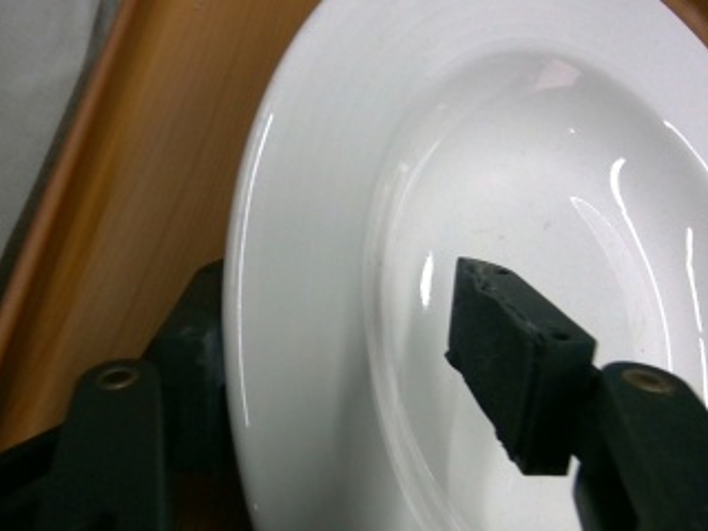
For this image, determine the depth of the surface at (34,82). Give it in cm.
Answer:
Estimated at 9 centimeters.
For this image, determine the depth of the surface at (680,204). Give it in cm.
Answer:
Estimated at 18 centimeters.
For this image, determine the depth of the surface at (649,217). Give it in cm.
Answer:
Estimated at 18 centimeters.
